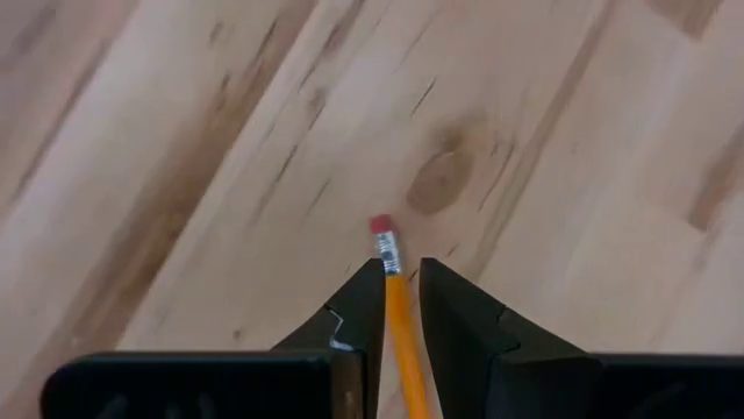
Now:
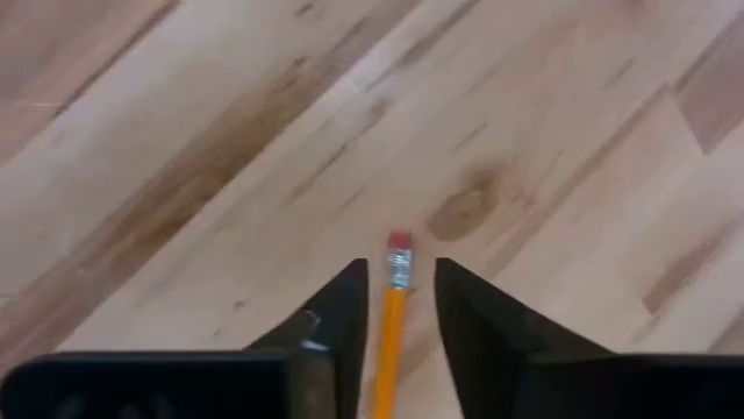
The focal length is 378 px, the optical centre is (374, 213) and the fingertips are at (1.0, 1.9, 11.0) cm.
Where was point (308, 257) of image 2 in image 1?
[293, 267]
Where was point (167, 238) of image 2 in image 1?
[149, 282]
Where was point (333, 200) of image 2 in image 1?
[300, 203]
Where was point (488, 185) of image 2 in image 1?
[458, 144]
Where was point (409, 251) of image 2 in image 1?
[392, 234]
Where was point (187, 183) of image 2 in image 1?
[154, 224]
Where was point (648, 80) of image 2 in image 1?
out of view
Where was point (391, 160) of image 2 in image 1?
[346, 146]
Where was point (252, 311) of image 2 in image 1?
[252, 337]
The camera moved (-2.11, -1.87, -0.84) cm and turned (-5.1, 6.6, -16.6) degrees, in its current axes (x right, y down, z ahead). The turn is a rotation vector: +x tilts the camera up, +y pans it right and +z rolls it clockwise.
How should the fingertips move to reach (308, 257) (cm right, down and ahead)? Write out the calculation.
In image 1: (293, 267)
Lens distortion: small
With the camera's turn undone = (293, 267) rotated by (5.1, -6.6, 16.6) degrees = (240, 202)
Disparity in x = 240 - 308 = -68 px
Pixels from centre = 240 - 374 = -134 px
Depth = (focal length * move right - pixels from centre * move ahead) / disparity = (378 * (-2.11) - (-134) * (-0.84)) / (-68) = (-797.58 - 112.56) / (-68) = -910.14 / (-68) = 13.4 cm
Right of the camera = (x - centre x) * depth / focal length = (308 - 374) * 13.4 / 378 = -2.3 cm
Down from the camera = (y - centre y) * depth / focal length = (257 - 213) * 13.4 / 378 = 1.6 cm
Offset = (right, down, depth) - fingertips = (-2.3, 1.6, 13.4) - (1.0, 1.9, 11.0) = (-3.3, -0.3, 2.4) cm
Between the fingers? no
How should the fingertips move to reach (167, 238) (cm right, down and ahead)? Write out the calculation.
In image 1: (149, 282)
Lens distortion: small
With the camera's turn undone = (149, 282) rotated by (5.1, -6.6, 16.6) degrees = (81, 174)
Disparity in x = 81 - 167 = -86 px
Pixels from centre = 81 - 374 = -293 px
Depth = (focal length * move right - pixels from centre * move ahead) / disparity = (378 * (-2.11) - (-293) * (-0.84)) / (-86) = (-797.58 - 246.12) / (-86) = -1043.7 / (-86) = 12.1 cm
Right of the camera = (x - centre x) * depth / focal length = (167 - 374) * 12.1 / 378 = -6.6 cm
Down from the camera = (y - centre y) * depth / focal length = (238 - 213) * 12.1 / 378 = 0.8 cm
Offset = (right, down, depth) - fingertips = (-6.6, 0.8, 12.1) - (1.0, 1.9, 11.0) = (-7.6, -1.1, 1.1) cm
Between the fingers? no
